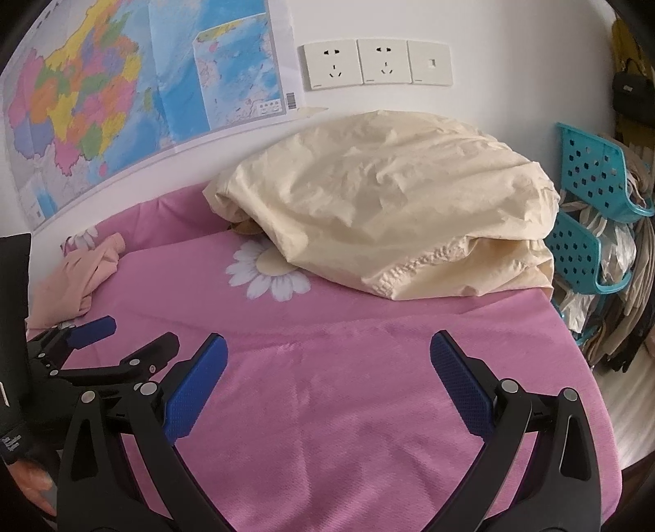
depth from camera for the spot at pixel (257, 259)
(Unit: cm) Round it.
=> 31
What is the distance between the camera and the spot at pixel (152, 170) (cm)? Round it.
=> 39
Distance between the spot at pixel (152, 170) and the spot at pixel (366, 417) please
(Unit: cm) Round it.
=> 53
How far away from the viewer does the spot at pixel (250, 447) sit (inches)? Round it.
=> 5
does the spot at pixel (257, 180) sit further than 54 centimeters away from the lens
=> No.
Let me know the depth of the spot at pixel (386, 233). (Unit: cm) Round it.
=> 26
